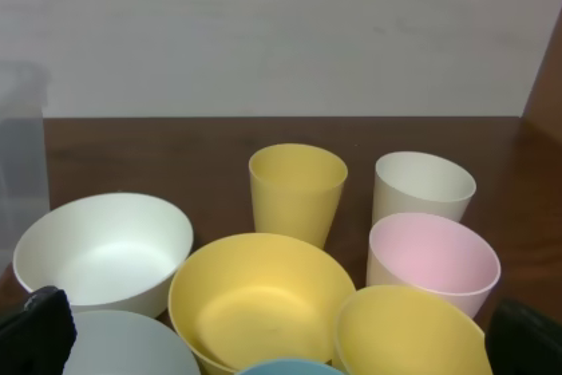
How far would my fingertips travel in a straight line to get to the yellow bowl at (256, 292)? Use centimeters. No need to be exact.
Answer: 25
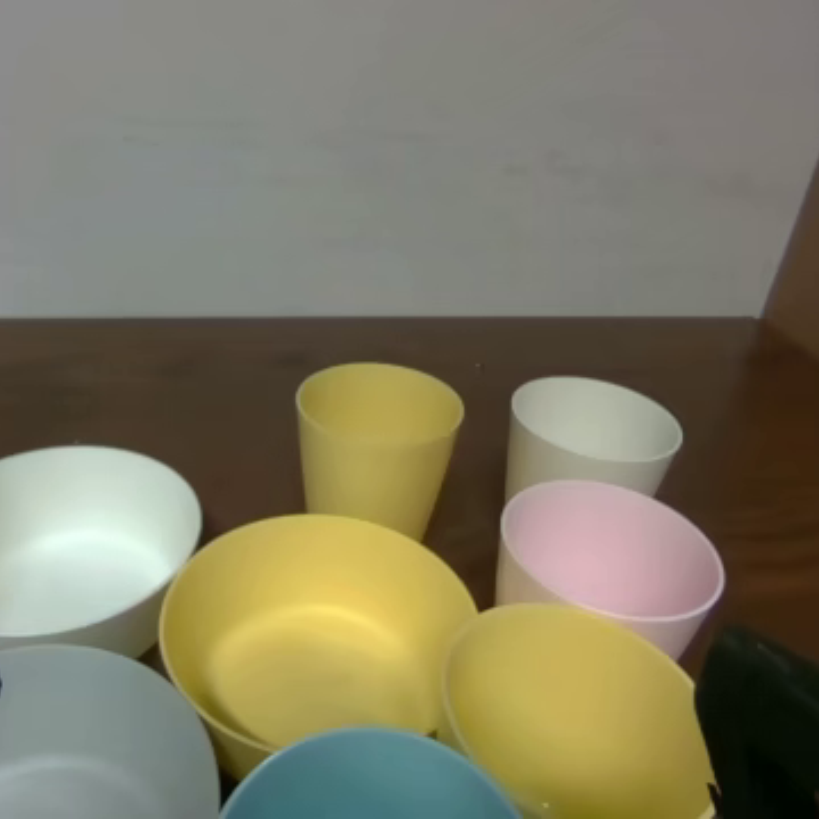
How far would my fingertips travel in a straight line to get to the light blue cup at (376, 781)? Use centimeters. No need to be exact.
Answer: 12
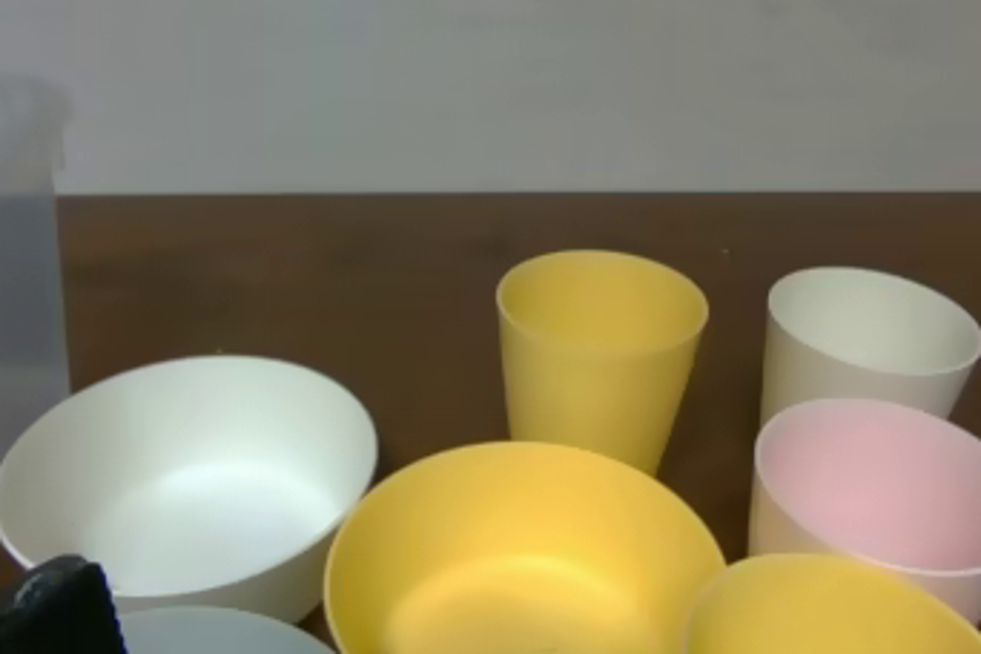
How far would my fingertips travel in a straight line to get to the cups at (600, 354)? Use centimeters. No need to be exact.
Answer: 22
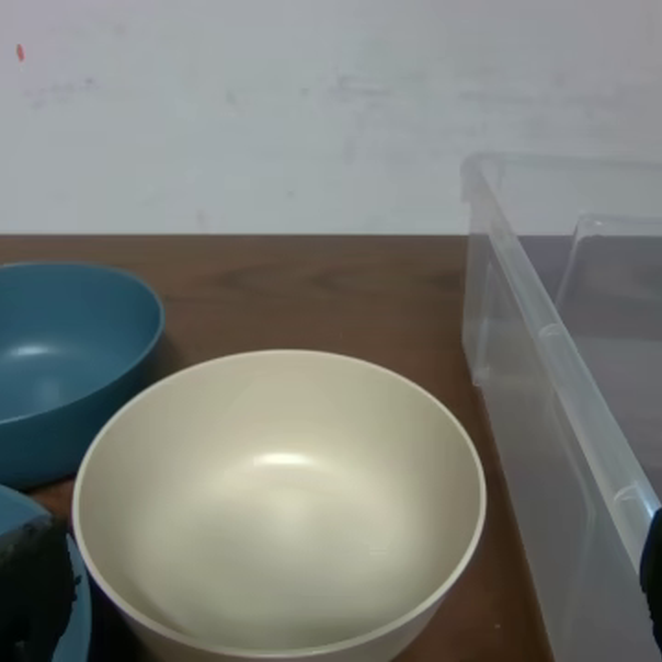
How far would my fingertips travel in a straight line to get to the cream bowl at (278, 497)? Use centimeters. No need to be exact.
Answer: 23
